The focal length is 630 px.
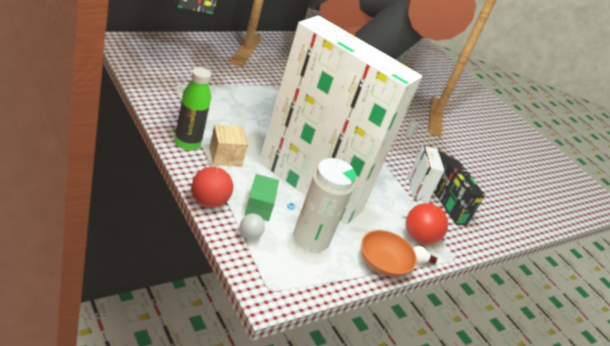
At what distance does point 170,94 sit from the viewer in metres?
1.22

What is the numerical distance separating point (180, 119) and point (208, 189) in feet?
0.56

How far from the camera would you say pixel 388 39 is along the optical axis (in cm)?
106.5

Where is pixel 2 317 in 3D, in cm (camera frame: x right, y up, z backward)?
(-50.0, -23.8, -104.7)

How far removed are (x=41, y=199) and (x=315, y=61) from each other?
1.597 ft

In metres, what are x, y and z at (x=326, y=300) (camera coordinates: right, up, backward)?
(0.031, -0.186, -0.917)

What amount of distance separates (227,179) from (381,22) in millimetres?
378

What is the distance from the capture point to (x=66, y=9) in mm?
445

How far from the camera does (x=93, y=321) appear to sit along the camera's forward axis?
186.9cm

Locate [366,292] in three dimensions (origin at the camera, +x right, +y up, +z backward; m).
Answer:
(0.093, -0.181, -0.951)

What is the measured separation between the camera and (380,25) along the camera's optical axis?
3.496ft

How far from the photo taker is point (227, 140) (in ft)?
3.48

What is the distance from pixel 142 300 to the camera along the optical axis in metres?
1.97

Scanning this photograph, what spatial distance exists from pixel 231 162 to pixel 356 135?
9.46 inches

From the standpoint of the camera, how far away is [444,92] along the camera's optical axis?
1.39 m

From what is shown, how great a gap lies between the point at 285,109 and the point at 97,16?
0.62m

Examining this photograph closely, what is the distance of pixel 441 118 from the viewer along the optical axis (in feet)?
4.64
